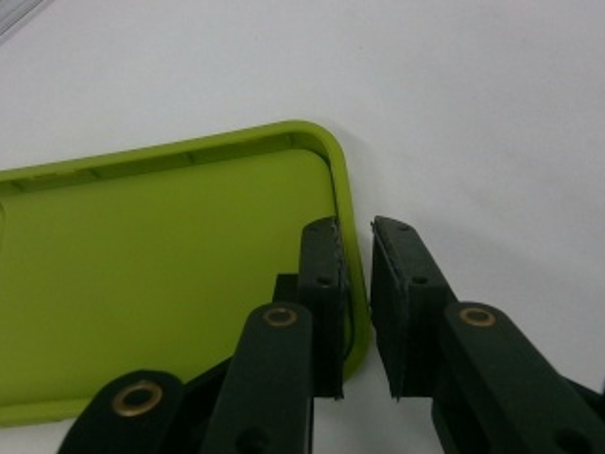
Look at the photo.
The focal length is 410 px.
From this vantage point, how far off is pixel (x=205, y=356)?
A. 65 millimetres
B. 101 millimetres
B
does pixel (x=276, y=233) exceed 57 millimetres in distance from the camera
A. No
B. Yes
B
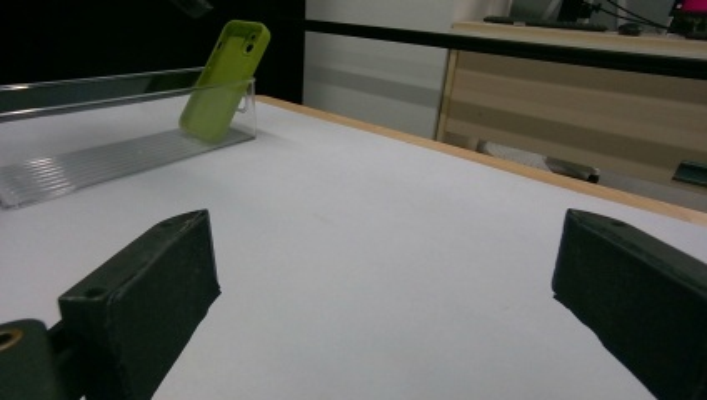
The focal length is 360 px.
From this vantage point, how far off is pixel (x=584, y=155)?
A. 2665 millimetres
B. 1266 millimetres
B
does pixel (x=59, y=47) exceed 500 millimetres in distance from the camera
A. Yes
B. No
A
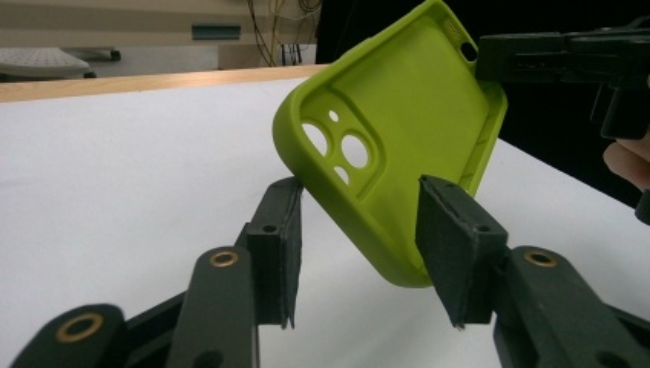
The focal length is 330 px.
From this vantage point, how far off is pixel (x=6, y=132)?
A. 191 millimetres
B. 282 millimetres
B
does pixel (x=121, y=293) exceed 100 millimetres in distance from the camera
A. Yes
B. No
A
